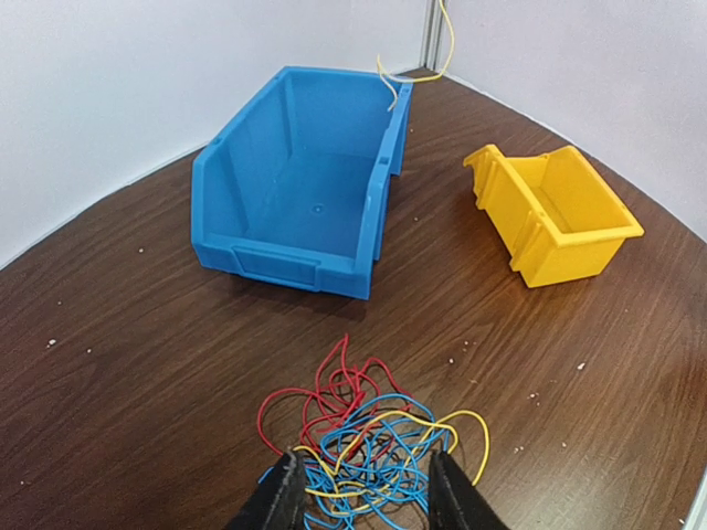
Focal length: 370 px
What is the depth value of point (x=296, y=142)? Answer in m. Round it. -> Roughly 0.44 m from the viewpoint.
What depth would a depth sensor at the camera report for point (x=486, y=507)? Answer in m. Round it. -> It's about 0.06 m away.
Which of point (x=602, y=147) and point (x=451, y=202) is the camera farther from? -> Point (x=602, y=147) is further.
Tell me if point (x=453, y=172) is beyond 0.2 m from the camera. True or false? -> True.
